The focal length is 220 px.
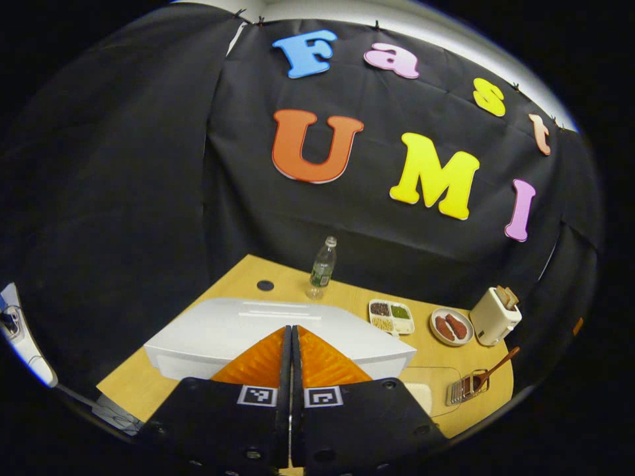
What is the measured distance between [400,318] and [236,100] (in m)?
0.988

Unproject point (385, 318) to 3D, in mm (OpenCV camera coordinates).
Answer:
(194, 251, 526)

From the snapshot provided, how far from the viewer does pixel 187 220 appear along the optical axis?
0.670m

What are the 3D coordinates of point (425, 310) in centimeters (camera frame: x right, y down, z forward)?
(36.6, 27.0, 60.1)

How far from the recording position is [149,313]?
0.577 meters

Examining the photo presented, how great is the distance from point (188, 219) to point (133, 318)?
500 millimetres

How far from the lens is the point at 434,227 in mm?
680

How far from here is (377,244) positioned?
0.722m

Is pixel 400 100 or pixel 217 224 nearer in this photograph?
pixel 400 100

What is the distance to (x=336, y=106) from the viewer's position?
0.582 meters

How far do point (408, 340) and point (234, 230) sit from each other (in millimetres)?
729

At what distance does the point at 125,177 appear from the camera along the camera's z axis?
15.18 inches

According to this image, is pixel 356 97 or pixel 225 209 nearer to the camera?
pixel 356 97

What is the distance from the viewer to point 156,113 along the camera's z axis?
37.9 cm

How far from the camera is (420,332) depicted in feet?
1.633

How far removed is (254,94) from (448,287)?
1.155 meters
